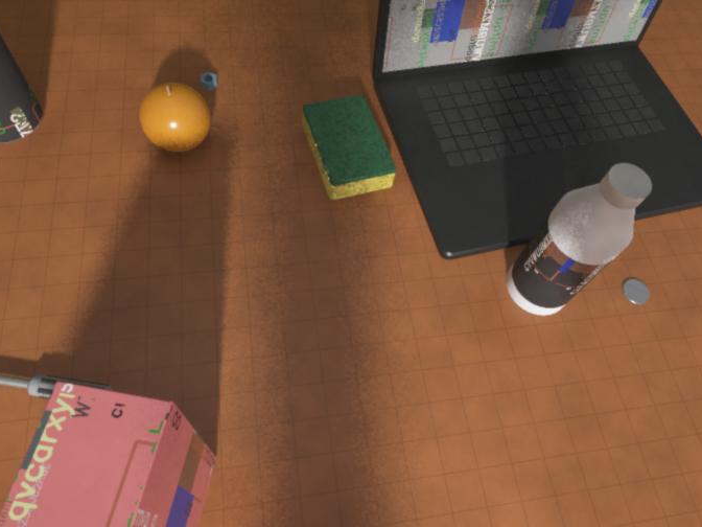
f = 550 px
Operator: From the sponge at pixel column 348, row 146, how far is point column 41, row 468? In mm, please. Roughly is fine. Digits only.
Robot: 378
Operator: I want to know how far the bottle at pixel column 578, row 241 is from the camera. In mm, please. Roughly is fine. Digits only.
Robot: 402
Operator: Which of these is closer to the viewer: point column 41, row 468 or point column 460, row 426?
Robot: point column 41, row 468
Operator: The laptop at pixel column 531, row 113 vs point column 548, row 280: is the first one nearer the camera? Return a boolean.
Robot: false
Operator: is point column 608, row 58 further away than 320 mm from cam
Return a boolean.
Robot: true
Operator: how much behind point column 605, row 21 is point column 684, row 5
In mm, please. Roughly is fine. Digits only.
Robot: 113
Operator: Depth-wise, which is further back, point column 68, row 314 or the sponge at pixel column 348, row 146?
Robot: sponge at pixel column 348, row 146
